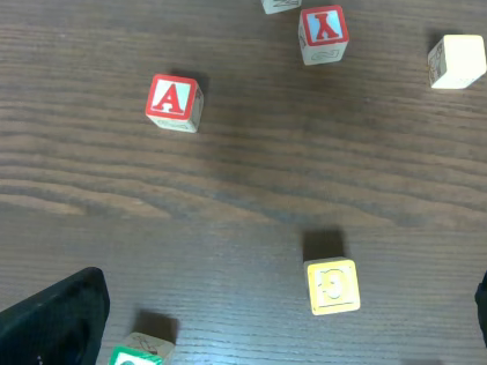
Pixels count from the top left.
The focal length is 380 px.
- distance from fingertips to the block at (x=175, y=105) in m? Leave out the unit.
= 0.184
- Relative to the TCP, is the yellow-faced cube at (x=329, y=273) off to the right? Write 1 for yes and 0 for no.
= 1
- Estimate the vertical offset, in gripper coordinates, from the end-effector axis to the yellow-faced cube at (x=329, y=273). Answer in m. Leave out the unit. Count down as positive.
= 0.095
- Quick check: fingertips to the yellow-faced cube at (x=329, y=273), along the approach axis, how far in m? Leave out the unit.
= 0.107
